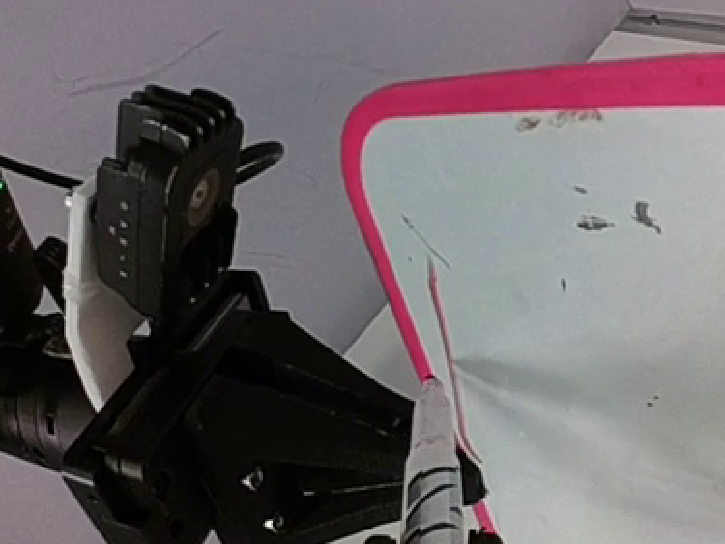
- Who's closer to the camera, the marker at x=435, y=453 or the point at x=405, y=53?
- the marker at x=435, y=453
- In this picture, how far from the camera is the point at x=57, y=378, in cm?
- 21.1 centimetres
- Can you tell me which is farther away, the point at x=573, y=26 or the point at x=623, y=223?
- the point at x=573, y=26
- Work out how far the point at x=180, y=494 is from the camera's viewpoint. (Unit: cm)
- 18.0 centimetres
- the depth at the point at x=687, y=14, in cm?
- 53.6 centimetres
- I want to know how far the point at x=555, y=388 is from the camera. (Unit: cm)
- 12.6 centimetres
